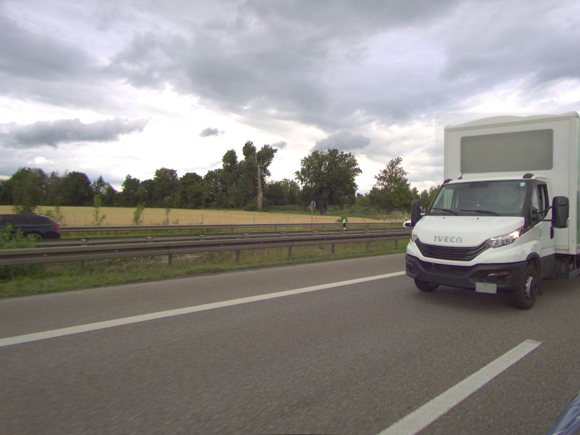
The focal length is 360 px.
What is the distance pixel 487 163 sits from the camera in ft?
25.5

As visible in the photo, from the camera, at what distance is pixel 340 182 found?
74.2m

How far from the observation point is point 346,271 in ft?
30.8

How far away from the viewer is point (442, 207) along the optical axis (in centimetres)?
736

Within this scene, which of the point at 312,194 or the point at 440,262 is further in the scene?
the point at 312,194

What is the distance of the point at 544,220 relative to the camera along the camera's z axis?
6012 millimetres

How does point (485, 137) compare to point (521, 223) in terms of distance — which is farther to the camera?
point (485, 137)

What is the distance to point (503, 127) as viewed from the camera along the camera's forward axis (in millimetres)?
7450

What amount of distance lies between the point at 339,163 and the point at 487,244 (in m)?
68.5

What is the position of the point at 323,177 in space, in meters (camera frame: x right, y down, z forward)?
(6.98, -7.98, 73.39)

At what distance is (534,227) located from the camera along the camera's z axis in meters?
5.64

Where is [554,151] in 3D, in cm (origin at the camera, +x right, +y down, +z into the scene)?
(510, -122, 676)

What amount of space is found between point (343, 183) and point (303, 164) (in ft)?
35.5

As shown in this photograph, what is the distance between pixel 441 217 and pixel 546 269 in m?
1.88

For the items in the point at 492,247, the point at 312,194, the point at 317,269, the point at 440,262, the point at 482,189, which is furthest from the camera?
the point at 312,194

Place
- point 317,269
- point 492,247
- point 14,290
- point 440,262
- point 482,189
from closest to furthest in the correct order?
point 492,247
point 440,262
point 14,290
point 482,189
point 317,269

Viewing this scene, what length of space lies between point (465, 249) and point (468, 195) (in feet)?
7.52

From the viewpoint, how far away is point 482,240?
18.8ft

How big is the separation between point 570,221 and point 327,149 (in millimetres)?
72644

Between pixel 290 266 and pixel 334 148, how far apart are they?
69140 millimetres

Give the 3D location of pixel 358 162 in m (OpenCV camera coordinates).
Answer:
(15.08, -11.61, 78.17)

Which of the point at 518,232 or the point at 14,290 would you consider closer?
the point at 518,232

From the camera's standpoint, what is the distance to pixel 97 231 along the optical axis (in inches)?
959
